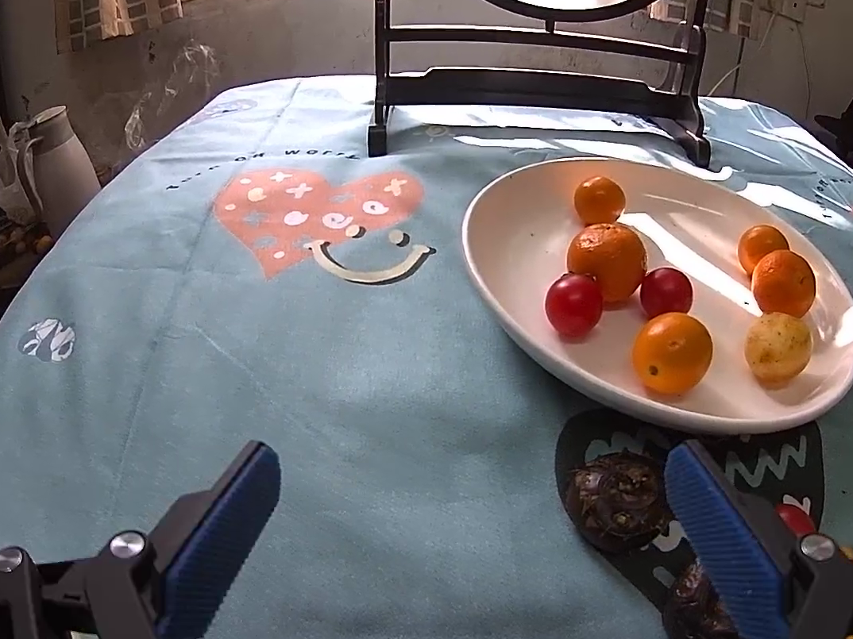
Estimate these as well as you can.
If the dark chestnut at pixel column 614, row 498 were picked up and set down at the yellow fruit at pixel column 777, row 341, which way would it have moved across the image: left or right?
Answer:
right
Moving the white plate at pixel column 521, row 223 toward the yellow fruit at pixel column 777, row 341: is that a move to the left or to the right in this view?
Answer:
right
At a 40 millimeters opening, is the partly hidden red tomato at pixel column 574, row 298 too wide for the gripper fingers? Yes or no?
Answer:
no
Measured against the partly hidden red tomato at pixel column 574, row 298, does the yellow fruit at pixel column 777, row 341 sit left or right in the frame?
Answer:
right
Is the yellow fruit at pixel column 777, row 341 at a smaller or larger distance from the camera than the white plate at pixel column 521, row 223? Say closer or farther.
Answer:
closer
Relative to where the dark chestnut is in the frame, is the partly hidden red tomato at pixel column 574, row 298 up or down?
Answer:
up
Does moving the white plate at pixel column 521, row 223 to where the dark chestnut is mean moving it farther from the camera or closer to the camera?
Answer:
closer
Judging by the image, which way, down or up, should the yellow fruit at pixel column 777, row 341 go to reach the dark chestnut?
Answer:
down
